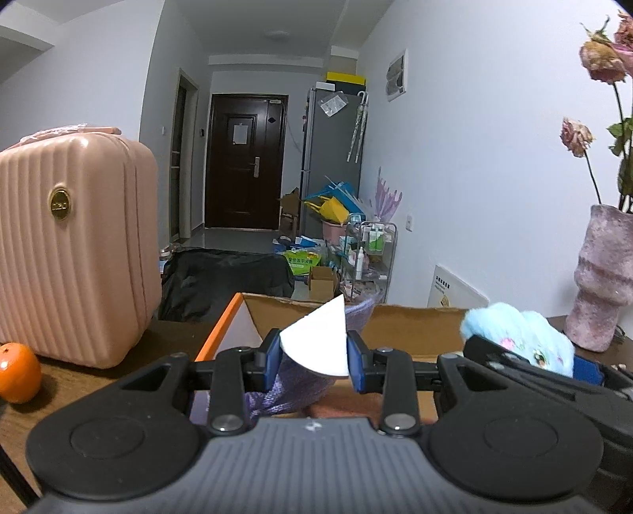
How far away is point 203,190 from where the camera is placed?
4265 mm

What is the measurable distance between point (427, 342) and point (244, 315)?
214 mm

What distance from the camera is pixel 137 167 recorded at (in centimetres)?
24.3

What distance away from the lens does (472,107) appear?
3.306 feet

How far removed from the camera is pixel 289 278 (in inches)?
40.36

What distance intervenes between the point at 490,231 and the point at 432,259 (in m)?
0.45

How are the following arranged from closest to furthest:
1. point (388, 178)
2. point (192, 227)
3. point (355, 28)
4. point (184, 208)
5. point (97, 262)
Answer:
point (97, 262)
point (388, 178)
point (355, 28)
point (184, 208)
point (192, 227)

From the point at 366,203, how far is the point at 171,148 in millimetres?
2162

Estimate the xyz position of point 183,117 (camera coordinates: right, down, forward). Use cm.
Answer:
(-170.4, -190.2, 322.5)

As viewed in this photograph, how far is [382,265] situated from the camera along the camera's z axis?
1925 mm

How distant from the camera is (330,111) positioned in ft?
8.33

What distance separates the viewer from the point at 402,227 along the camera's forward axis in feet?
5.88

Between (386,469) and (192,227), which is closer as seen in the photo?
(386,469)

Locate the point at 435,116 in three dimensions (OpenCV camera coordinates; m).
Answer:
(0.638, -0.784, 1.340)

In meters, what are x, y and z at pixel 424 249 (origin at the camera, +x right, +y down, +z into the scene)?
(0.578, -0.078, 1.491)

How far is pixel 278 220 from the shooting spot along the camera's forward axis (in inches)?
181.27

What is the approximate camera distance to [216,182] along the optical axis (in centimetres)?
425.9

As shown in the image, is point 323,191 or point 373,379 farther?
point 323,191

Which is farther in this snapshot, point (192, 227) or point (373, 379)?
point (192, 227)

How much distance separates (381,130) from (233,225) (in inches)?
118.00

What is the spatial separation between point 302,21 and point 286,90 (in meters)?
1.48

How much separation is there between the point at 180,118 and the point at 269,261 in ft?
10.41

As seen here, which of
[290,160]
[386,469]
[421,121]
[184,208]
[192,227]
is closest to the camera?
[386,469]
